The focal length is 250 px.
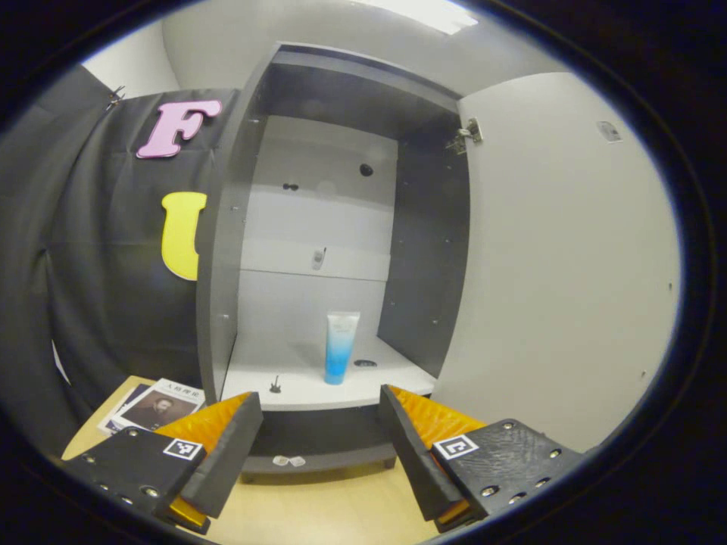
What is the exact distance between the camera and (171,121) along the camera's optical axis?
0.520 meters

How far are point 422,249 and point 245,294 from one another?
0.409 m

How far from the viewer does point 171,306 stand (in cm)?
57.2

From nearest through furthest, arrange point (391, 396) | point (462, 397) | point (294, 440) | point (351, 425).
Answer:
point (391, 396) < point (462, 397) < point (294, 440) < point (351, 425)

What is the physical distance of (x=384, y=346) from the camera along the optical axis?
1.873 ft

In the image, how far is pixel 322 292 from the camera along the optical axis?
578mm

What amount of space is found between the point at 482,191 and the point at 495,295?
182 millimetres

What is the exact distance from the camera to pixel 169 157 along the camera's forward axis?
1.791 feet

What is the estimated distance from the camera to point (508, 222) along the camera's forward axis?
292 millimetres

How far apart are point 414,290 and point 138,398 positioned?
779 millimetres

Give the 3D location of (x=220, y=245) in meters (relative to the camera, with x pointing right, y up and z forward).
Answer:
(-0.164, 0.037, 0.244)

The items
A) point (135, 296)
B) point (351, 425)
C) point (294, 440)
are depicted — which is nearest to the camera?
point (294, 440)

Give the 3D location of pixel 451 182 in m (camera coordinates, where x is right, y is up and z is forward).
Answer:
(0.176, 0.191, 0.414)

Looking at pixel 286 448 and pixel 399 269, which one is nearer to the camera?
pixel 286 448

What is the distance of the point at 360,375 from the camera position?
1.326ft

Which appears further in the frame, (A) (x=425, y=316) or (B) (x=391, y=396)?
(A) (x=425, y=316)

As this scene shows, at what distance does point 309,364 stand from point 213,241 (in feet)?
1.046

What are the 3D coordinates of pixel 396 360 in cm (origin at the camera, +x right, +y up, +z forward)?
(7.7, -21.2, 48.4)

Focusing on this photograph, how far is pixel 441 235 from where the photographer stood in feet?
1.460

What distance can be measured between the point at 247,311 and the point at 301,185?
0.369 metres

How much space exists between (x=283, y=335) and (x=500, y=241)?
0.506 meters

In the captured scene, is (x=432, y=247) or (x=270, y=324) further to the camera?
(x=270, y=324)

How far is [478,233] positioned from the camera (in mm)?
347
